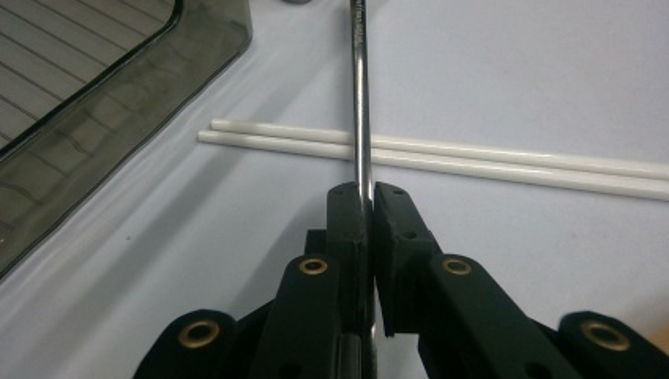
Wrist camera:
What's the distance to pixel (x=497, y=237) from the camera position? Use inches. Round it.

5

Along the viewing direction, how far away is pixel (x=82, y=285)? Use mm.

99

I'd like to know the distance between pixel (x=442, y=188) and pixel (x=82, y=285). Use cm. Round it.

12

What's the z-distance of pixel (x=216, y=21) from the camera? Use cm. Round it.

12

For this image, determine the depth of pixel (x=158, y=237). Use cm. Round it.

11

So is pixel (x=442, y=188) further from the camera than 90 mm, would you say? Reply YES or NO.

YES

